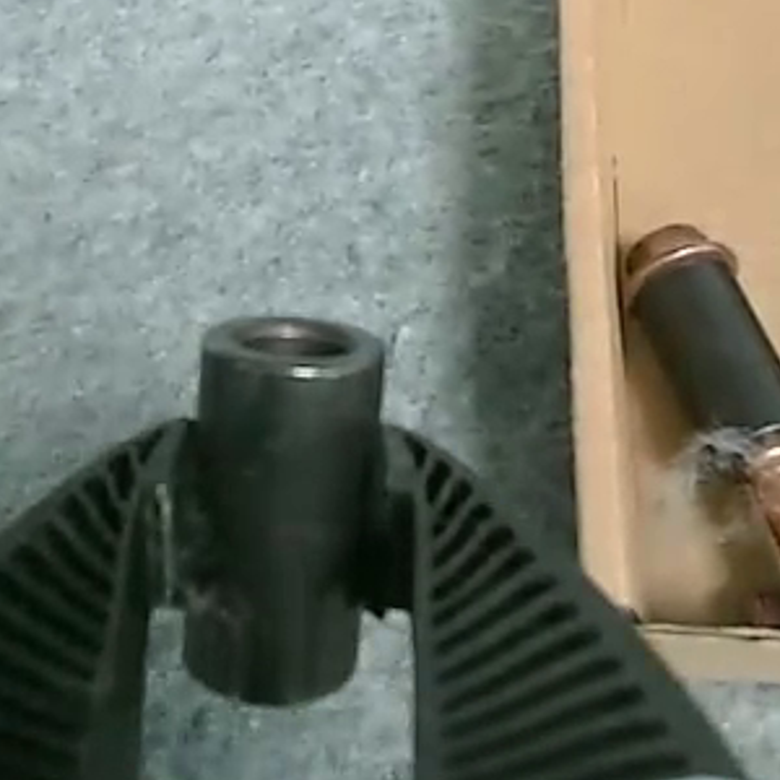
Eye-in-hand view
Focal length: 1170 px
farther from camera (the open brown cardboard box vs the short black cylindrical metal sleeve): the open brown cardboard box
the short black cylindrical metal sleeve span across: 2 centimeters
length of the short black cylindrical metal sleeve: 4 centimeters
